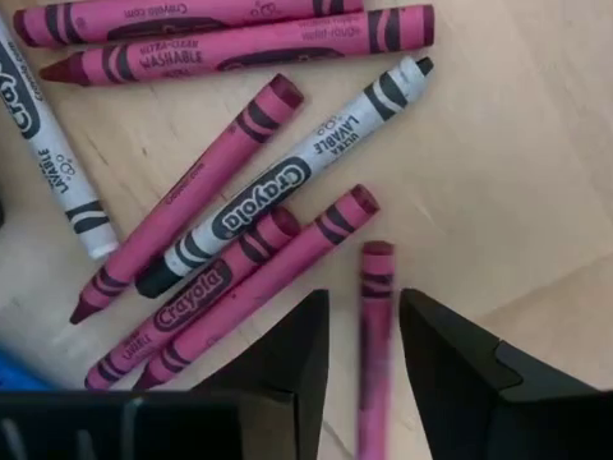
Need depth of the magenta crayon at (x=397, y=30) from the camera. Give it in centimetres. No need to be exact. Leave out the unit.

9

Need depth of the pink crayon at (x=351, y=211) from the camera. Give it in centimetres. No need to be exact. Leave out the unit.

10

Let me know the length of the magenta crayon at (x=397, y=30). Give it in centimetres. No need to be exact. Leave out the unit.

9

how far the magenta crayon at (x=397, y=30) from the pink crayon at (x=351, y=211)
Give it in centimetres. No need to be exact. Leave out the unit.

4

